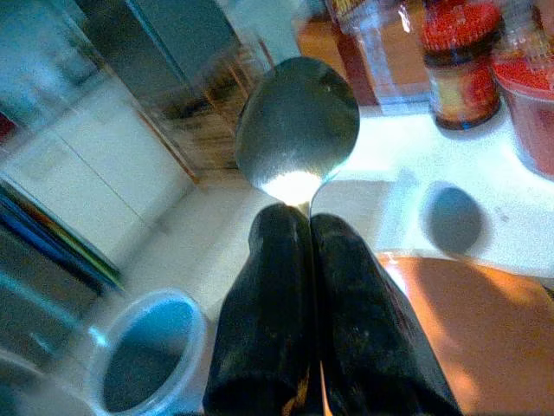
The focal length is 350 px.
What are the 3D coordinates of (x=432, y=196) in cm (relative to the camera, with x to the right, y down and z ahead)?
(13.7, -0.7, 30.9)

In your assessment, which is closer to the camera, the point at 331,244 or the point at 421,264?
the point at 331,244

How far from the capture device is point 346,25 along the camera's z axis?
0.37 metres

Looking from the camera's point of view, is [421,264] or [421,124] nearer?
[421,264]

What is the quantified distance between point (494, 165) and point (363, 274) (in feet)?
0.95

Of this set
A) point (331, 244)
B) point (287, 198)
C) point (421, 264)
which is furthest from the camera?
point (421, 264)

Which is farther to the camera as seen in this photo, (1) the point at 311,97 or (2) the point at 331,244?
(1) the point at 311,97

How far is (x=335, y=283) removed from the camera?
0.07m

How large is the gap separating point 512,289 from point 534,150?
12.5cm

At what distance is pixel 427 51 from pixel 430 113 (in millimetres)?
86

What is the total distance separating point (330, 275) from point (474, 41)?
0.31m

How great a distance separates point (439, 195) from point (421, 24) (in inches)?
6.45

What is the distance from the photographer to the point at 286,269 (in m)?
0.07

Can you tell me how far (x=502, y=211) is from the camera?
0.875 feet

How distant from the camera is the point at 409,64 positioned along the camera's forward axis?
0.37 meters

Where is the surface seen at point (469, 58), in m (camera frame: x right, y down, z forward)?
(0.163, -0.124, 0.296)

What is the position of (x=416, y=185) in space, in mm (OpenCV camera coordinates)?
(130, -18, 327)

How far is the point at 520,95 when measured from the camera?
0.24 metres

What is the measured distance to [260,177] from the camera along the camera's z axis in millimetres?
119

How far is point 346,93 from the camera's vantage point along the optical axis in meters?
0.12

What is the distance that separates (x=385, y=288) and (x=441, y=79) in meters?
0.31

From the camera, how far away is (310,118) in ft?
0.39

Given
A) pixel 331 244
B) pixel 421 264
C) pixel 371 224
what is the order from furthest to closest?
pixel 371 224 → pixel 421 264 → pixel 331 244
